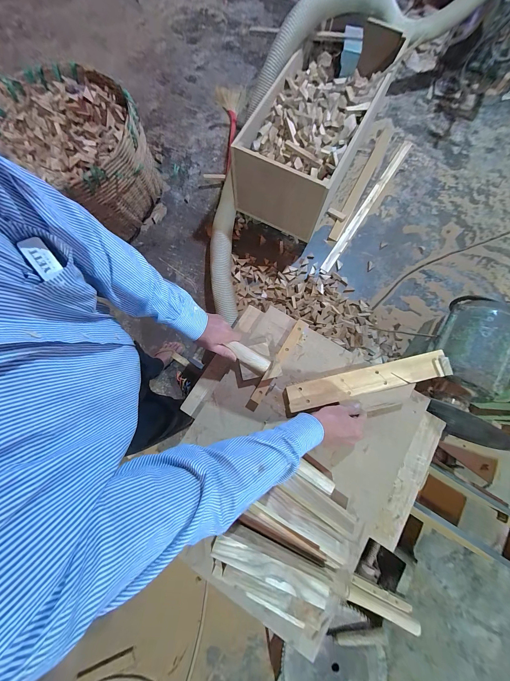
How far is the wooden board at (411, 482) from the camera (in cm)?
58.4
